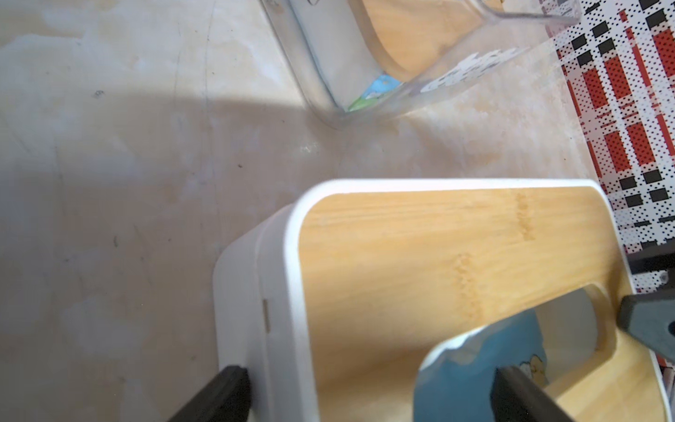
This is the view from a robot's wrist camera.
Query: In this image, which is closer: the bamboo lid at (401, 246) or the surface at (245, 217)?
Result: The bamboo lid at (401, 246).
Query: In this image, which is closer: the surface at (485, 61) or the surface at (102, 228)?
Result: The surface at (102, 228).
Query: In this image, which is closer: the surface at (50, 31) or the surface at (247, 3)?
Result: The surface at (50, 31).
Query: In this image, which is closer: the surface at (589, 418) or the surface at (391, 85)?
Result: The surface at (589, 418).
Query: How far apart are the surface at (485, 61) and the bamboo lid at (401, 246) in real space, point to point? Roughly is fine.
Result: 16 cm.
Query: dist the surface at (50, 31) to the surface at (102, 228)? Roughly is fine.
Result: 8 cm.
